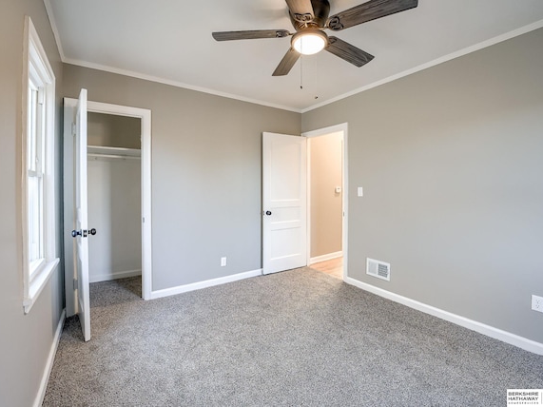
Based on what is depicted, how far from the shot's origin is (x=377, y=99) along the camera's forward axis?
3244 mm

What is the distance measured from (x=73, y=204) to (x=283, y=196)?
2.53 meters

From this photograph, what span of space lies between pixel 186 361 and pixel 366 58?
2.55 meters

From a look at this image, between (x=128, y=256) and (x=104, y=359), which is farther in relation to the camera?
(x=128, y=256)

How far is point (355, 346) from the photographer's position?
2.22 meters

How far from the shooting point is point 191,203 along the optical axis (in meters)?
3.39

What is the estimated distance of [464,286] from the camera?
100 inches

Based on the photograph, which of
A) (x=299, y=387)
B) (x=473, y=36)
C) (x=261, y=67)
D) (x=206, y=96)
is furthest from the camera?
(x=206, y=96)

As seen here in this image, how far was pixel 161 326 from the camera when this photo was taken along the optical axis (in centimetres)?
252

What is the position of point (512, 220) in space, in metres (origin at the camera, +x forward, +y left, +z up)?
(2.25, -1.94, -0.13)

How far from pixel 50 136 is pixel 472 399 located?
11.3 ft

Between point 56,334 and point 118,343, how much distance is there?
0.49 metres

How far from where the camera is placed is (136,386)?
1759mm

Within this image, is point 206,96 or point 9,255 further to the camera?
point 206,96

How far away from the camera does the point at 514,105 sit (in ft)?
7.27

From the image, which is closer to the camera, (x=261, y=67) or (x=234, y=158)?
(x=261, y=67)

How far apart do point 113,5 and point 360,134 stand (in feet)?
8.93

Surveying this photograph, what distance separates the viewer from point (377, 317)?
8.97 feet

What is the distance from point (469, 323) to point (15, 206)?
3.39 m

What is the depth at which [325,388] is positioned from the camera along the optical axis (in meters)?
1.76

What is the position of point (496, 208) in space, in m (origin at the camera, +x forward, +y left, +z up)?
(2.33, -1.88, -0.04)

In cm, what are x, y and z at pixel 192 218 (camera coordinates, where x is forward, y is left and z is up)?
(340, 97, -18)

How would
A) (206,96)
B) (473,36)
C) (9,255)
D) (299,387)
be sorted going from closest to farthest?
(9,255) → (299,387) → (473,36) → (206,96)
